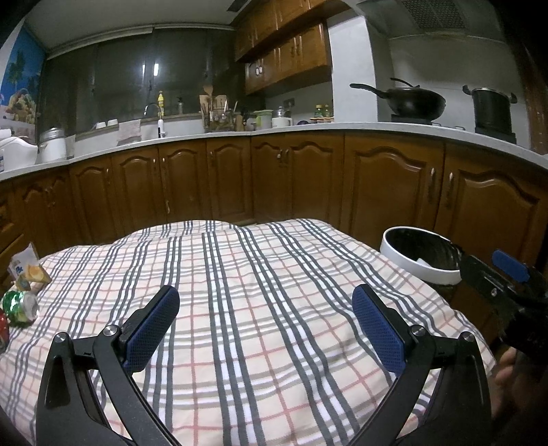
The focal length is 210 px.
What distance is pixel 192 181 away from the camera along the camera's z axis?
4.726 ft

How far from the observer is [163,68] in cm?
153.3

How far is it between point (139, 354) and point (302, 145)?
3.744 feet

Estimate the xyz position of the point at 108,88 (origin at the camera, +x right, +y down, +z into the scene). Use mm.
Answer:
(-1530, -1356, 1323)

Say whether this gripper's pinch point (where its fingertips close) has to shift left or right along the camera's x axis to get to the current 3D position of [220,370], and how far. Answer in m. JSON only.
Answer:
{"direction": "left", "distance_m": 0.043}

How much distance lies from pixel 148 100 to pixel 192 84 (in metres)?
0.48

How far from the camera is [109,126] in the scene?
1.39 meters

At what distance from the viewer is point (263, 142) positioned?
4.577 feet

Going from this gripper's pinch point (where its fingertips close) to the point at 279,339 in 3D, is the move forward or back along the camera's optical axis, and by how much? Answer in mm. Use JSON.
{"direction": "forward", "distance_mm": 80}

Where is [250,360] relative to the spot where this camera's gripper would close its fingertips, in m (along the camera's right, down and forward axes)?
(-0.013, 0.103, 0.055)

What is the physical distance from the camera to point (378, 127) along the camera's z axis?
2.097 feet

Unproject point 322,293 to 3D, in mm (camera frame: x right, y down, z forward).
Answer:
(85, 96, 284)

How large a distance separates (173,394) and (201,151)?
1487 mm

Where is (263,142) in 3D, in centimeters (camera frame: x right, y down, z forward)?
(0.0, -58.5, 140.3)

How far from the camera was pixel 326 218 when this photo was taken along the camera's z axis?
1.05 meters

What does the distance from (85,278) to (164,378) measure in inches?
11.44

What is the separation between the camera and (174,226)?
680 millimetres

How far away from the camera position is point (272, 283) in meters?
0.31

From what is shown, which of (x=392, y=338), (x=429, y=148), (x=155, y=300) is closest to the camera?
(x=392, y=338)

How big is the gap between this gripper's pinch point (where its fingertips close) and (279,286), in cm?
18.4

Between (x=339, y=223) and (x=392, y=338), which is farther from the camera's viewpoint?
(x=339, y=223)

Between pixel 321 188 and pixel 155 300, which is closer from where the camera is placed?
pixel 155 300

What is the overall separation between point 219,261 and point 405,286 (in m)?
0.32

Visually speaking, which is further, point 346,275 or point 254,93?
point 254,93

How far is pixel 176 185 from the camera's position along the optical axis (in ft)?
4.56

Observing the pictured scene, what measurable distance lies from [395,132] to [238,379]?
0.82 metres

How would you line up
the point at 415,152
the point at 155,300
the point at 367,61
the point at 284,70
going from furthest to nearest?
1. the point at 284,70
2. the point at 367,61
3. the point at 415,152
4. the point at 155,300
